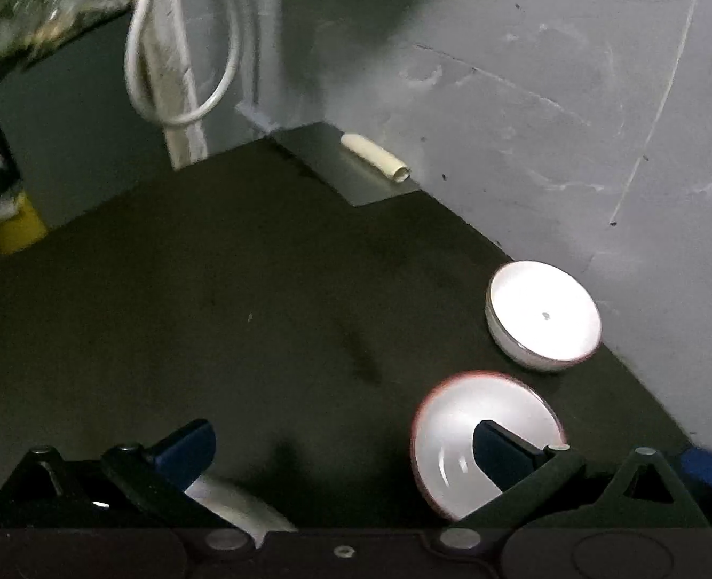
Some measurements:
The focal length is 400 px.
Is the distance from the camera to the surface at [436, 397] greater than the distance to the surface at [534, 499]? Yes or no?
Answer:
Yes.
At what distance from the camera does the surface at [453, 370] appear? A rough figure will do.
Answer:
26 cm.
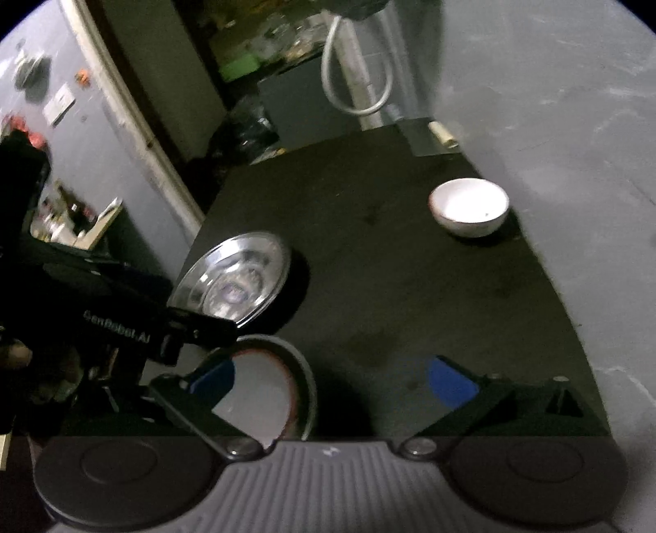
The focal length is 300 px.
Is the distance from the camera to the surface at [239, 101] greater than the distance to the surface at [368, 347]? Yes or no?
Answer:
Yes.
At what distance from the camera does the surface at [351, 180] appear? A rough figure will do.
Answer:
46 cm.
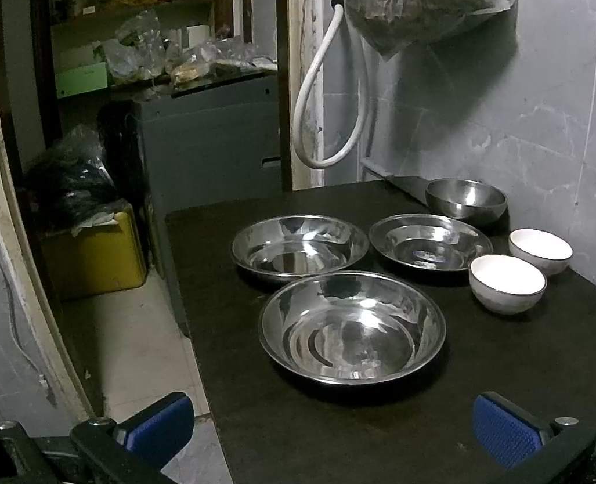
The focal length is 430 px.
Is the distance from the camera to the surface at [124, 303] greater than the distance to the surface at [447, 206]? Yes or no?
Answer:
Yes.
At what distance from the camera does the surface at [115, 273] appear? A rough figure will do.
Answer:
179 cm.
